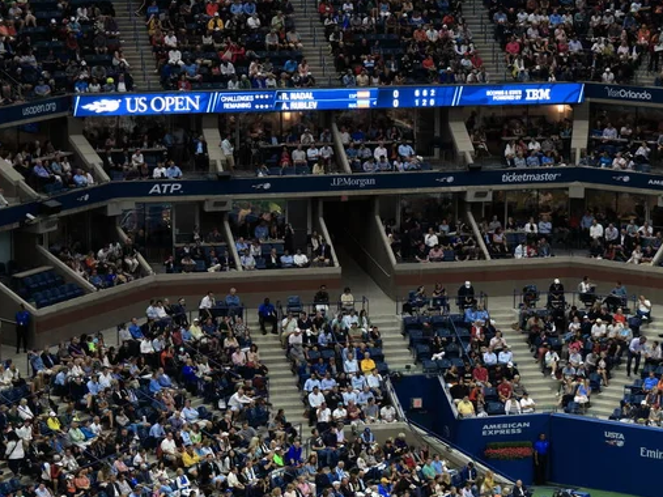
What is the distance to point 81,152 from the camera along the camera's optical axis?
6315 cm

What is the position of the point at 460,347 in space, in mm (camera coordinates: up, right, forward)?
(-2984, 3913, 59773)

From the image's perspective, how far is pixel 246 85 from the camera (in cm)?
6504

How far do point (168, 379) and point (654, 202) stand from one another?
65.8ft

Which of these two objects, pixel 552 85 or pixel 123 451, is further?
pixel 552 85

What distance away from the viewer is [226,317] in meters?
59.8

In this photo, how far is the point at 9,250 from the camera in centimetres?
6130

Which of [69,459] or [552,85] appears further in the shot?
[552,85]

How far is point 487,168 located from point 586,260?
4.55 metres

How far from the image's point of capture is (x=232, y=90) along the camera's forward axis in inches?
2546

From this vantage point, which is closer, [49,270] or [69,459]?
[69,459]

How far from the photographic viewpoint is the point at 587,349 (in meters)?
59.7

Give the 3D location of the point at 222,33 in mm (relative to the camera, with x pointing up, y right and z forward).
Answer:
(7236, -3651, 66471)

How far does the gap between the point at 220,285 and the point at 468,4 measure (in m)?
15.6

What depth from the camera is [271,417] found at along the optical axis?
5610 centimetres

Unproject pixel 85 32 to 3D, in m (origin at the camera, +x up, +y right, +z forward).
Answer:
(7.12, -8.08, 64.95)

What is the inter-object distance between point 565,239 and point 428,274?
5.36 meters

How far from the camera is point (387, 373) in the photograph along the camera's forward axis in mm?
58484

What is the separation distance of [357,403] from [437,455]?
9.17 feet

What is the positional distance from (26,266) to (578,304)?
17.6m

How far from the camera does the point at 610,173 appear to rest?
6610cm
